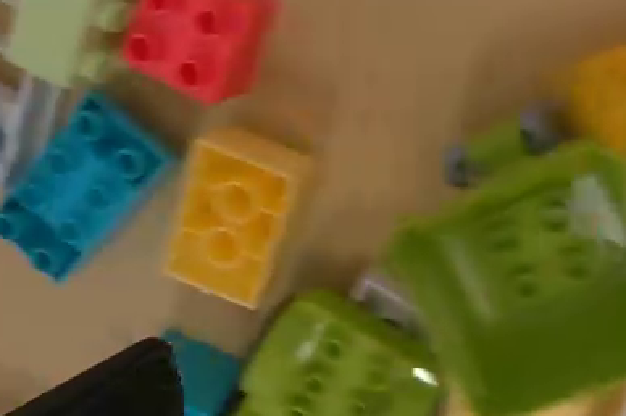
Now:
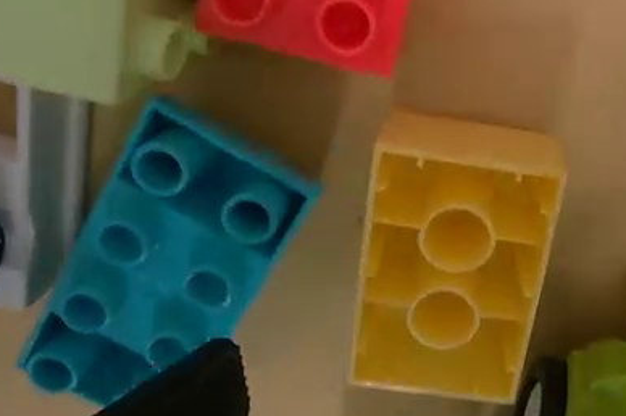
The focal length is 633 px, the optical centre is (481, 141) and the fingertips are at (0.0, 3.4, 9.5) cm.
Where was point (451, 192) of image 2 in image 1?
[235, 175]
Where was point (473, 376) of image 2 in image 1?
[232, 287]
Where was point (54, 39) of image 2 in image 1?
[43, 52]
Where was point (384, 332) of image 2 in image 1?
[190, 249]
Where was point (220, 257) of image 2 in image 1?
[108, 182]
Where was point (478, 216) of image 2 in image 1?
[246, 192]
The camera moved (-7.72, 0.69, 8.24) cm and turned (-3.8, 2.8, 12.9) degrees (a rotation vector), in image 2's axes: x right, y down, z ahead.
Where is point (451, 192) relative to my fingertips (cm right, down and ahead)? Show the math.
Same point in image 1: (235, 175)
Lens distortion: small
Corrected for the turn = (235, 175) rotated by (3.8, -2.8, -12.9) degrees = (209, 192)
Shift in x = 209 − 451 = -242 px
Pixels from centre = 209 − 481 = -272 px
Depth = (focal length × move right − pixels from centre × move ahead) / shift = (633 × (-7.72) − (-272) × 8.24) / (-242) = (-4886.76 − (-2241.28)) / (-242) = -2645.48 / (-242) = 10.9 cm
Right of the camera = (x − centre x) × depth / focal length = (451 − 481) × 10.9 / 633 = -0.5 cm
Down from the camera = (y − centre y) × depth / focal length = (192 − 141) × 10.9 / 633 = 0.9 cm
Offset = (right, down, depth) − fingertips = (-0.5, 0.9, 10.9) − (0.0, 3.4, 9.5) = (-0.5, -2.5, 1.4) cm
Is that point where the fingertips would close? no
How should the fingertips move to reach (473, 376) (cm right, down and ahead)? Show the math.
Same point in image 1: (232, 287)
Lens distortion: small
Corrected for the turn = (232, 287) rotated by (3.8, -2.8, -12.9) degrees = (235, 301)
Shift in x = 235 − 473 = -238 px
Pixels from centre = 235 − 481 = -246 px
Depth = (focal length × move right − pixels from centre × move ahead) / shift = (633 × (-7.72) − (-246) × 8.24) / (-238) = (-4886.76 − (-2027.04)) / (-238) = -2859.72 / (-238) = 12.0 cm
Right of the camera = (x − centre x) × depth / focal length = (473 − 481) × 12.0 / 633 = -0.2 cm
Down from the camera = (y − centre y) × depth / focal length = (376 − 141) × 12.0 / 633 = 4.5 cm
Offset = (right, down, depth) − fingertips = (-0.2, 4.5, 12.0) − (0.0, 3.4, 9.5) = (-0.2, 1.1, 2.5) cm
Is that point where the fingertips would close? no
